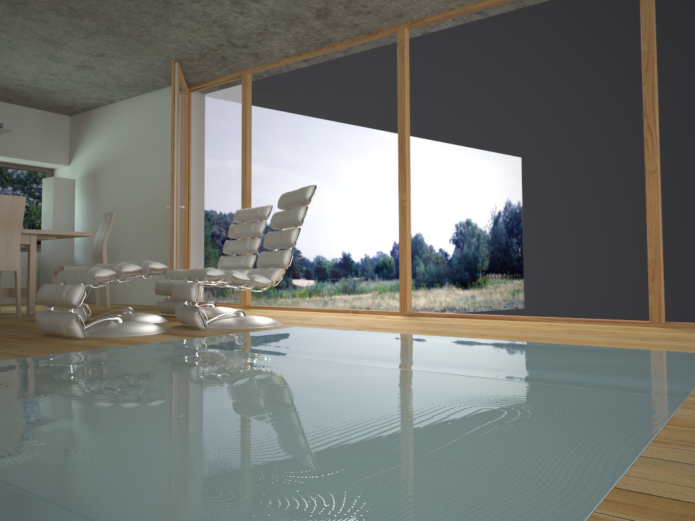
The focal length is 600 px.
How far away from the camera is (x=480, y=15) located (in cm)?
468

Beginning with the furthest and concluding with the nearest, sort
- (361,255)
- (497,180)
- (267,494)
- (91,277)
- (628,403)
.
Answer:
1. (361,255)
2. (497,180)
3. (91,277)
4. (628,403)
5. (267,494)

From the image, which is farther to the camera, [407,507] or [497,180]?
[497,180]

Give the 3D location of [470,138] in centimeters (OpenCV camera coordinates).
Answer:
(96, -81, 469)

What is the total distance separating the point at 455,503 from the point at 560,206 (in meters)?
3.64

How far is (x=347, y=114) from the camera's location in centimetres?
541

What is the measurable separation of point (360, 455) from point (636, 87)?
3.68 metres

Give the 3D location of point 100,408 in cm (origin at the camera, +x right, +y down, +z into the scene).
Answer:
(-66, 44, 161)

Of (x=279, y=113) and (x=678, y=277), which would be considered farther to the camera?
(x=279, y=113)

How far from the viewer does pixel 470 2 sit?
184 inches

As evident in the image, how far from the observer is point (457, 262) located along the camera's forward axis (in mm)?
4712

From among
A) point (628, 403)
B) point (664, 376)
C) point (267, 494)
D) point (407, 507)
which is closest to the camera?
point (407, 507)

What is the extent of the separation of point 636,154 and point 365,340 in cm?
226

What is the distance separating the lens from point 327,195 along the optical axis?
5515mm

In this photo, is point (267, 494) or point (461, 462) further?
point (461, 462)

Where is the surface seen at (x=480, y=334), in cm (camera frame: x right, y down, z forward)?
(77, 53, 348)

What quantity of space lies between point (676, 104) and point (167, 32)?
4.03 metres

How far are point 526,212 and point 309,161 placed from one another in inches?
84.8

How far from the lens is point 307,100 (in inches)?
225

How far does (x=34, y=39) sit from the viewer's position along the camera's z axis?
5364mm

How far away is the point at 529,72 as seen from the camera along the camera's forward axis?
4.43 metres

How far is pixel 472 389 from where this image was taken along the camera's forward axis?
185 cm

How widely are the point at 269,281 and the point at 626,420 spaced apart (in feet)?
9.12
